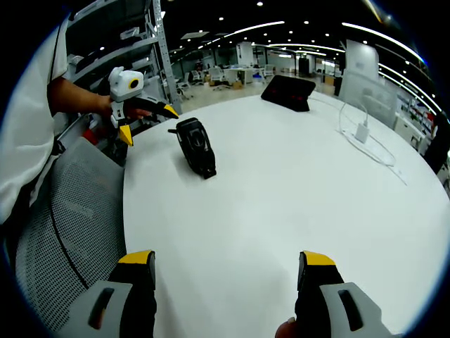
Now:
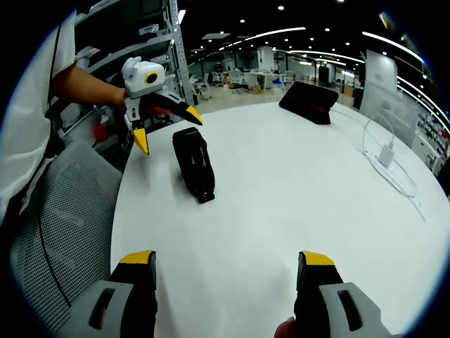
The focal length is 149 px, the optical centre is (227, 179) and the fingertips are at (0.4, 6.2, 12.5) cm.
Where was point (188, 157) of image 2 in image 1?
[192, 140]
